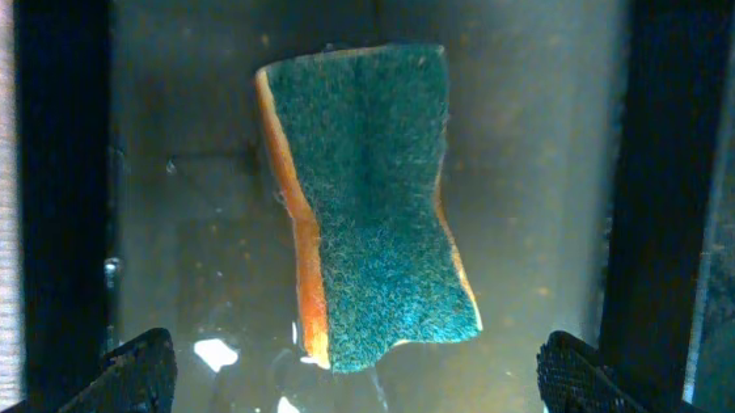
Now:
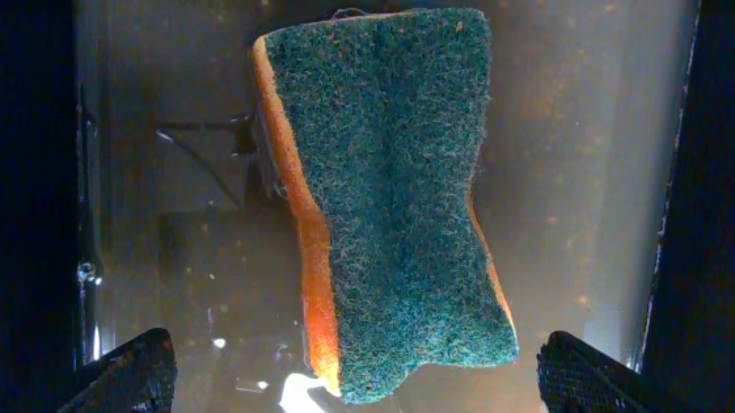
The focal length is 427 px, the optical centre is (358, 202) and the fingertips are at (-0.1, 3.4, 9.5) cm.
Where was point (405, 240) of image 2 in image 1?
[382, 234]
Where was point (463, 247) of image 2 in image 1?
[430, 238]
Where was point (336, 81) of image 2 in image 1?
[323, 105]
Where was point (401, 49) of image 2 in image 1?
[376, 78]
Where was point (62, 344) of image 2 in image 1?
[95, 324]
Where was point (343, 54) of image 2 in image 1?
[329, 82]
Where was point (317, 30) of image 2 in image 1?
[308, 63]
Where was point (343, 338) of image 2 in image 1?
[331, 316]
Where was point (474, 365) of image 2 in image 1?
[443, 340]
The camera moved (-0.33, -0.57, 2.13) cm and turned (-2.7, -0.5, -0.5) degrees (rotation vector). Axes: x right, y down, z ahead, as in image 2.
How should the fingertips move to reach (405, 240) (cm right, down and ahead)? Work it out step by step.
Same point in image 1: (382, 234)
Lens distortion: small
Without the rotation = (382, 234) rotated by (2.7, 0.5, 0.5) degrees = (385, 214)
Parallax in y = 214 − 240 = -26 px
Pixels from centre = 214 − 202 = 12 px
Depth = (focal length × move down − pixels from centre × move ahead) / parallax = (427 × (-0.57) − 12 × 2.13) / (-26) = (-243.39 − 25.56) / (-26) = -268.95 / (-26) = 10.3 cm
Right of the camera = (x − centre x) × depth / focal length = (405 − 358) × 10.3 / 427 = 1.1 cm
Down from the camera = (y − centre y) × depth / focal length = (240 − 202) × 10.3 / 427 = 0.9 cm
Offset = (right, down, depth) − fingertips = (1.1, 0.9, 10.3) − (-0.1, 3.4, 9.5) = (1.2, -2.5, 0.8) cm
If I closed now, would that point be between the fingertips? no
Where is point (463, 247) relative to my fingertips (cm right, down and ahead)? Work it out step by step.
Same point in image 1: (430, 238)
Lens distortion: small
Without the rotation = (430, 238) rotated by (2.7, 0.5, 0.5) degrees = (433, 218)
Parallax in x = 433 − 463 = -30 px
Pixels from centre = 433 − 358 = 75 px
Depth = (focal length × move right − pixels from centre × move ahead) / parallax = (427 × (-0.33) − 75 × 2.13) / (-30) = (-140.91 − 159.75) / (-30) = -300.66 / (-30) = 10.0 cm
Right of the camera = (x − centre x) × depth / focal length = (463 − 358) × 10.0 / 427 = 2.5 cm
Down from the camera = (y − centre y) × depth / focal length = (247 − 202) × 10.0 / 427 = 1.1 cm
Offset = (right, down, depth) − fingertips = (2.5, 1.1, 10.0) − (-0.1, 3.4, 9.5) = (2.6, -2.3, 0.5) cm
If I closed now, would that point be between the fingertips? no
